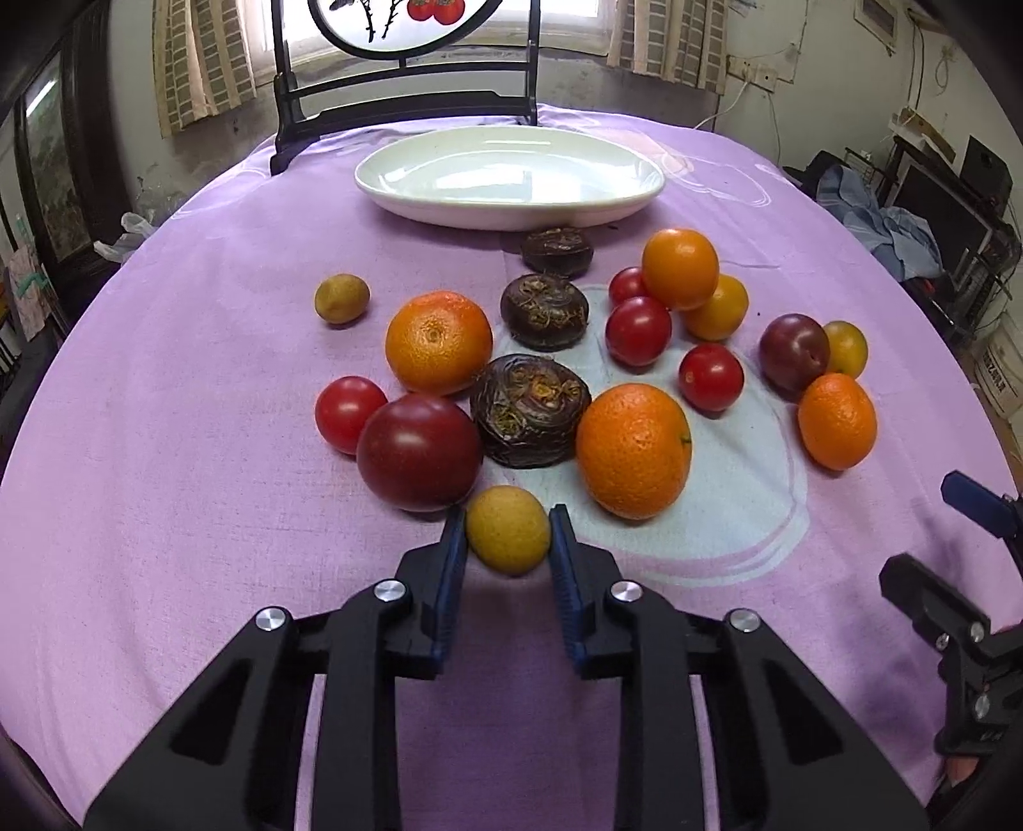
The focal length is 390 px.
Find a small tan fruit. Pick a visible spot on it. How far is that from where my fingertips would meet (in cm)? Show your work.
Where the fingertips would meet: at (505, 523), depth ≈ 13.1 cm
Small tan fruit: at (507, 537), depth ≈ 11.1 cm
Forward = object depth − fingertip depth = 11.1 − 13.1 = -2.0 cm
Right of the fingertips ≈ 0.1 cm
Down from the fingertips ≈ -0.1 cm
Total distance = √(forward² + right² + down²) = √((-2.0)² + 0.1² + (-0.1)²) = 2.0 cm
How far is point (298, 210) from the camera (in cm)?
27.4
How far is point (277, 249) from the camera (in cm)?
23.5
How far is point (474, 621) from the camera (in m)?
0.11
